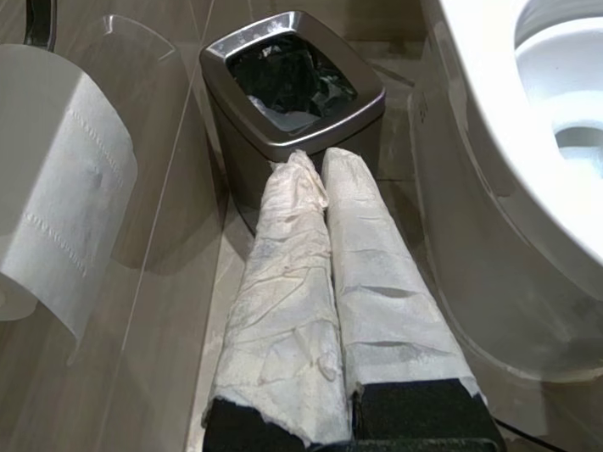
Does the surface at <575, 165> or the surface at <114, 234> sit farther from the camera?
=> The surface at <575, 165>.
Check: the surface at <421, 234> nearer than 200 cm to camera? True or false?
=> True.
Looking at this photo, what's the depth of the surface at <248, 37>, in cm?
=> 75.9 cm.
depth of the surface at <97, 348>
Give it in cm.
=> 48.3 cm.
Determine whether the surface at <41, 210> is positioned at a distance of less than 34 cm from the camera. True or false?
=> True.
Please determine how far apart the surface at <41, 210> and the surface at <97, 348> are. Give it in cm.
=> 29.9 cm.
For this image, determine the depth of the surface at <599, 243>. Give it in cm.
=> 41.0 cm.
